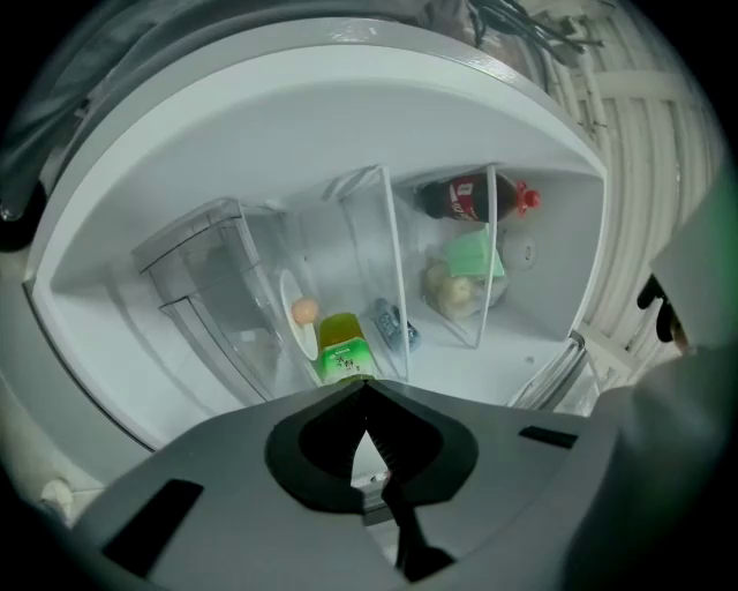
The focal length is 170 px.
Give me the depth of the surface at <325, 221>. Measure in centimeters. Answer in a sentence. The surface at <325, 221> has a depth from the camera of 44.0 centimeters.
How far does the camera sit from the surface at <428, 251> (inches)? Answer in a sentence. The camera is separated from the surface at <428, 251> by 22.2 inches.
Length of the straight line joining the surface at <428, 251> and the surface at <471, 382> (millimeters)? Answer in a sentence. distance from the surface at <428, 251> to the surface at <471, 382> is roughly 419 millimeters
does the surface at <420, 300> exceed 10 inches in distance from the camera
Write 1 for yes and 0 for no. 1
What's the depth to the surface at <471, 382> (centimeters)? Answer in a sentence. Relative to the camera, the surface at <471, 382> sits at a depth of 32.7 centimeters.
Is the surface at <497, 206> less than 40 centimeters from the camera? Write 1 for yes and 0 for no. 1
